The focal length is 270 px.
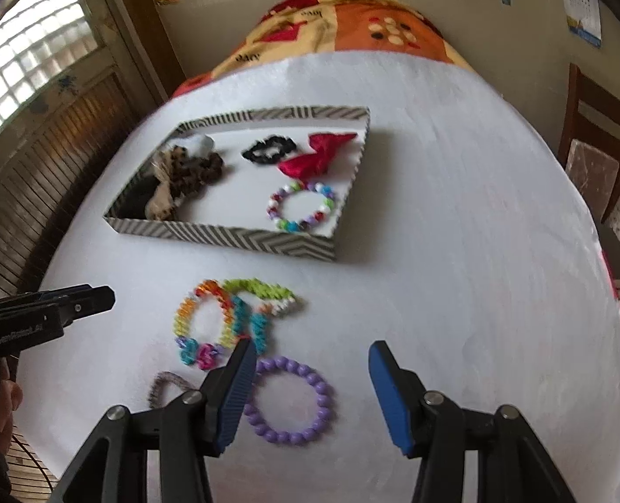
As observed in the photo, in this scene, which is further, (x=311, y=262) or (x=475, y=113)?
(x=475, y=113)

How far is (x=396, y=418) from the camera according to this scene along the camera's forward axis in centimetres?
7.1

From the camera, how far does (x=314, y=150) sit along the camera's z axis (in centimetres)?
32.8

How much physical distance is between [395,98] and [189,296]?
400 mm

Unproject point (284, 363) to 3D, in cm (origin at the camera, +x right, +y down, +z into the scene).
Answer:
(-1.9, 8.1, 18.2)

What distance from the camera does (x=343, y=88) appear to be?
37.9 centimetres

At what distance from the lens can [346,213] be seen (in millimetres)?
260

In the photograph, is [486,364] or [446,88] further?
[446,88]

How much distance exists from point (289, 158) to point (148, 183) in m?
0.203

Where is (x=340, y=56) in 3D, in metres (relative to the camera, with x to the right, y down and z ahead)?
(0.055, -0.357, 0.390)

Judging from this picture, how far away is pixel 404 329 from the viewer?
18.8 centimetres

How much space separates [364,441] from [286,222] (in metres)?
0.198

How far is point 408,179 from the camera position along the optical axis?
27.7cm

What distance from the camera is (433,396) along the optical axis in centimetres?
7.0

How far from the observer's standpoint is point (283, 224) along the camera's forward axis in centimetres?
25.3

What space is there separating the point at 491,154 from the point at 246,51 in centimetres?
50.8

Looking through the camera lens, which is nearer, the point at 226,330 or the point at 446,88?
the point at 226,330
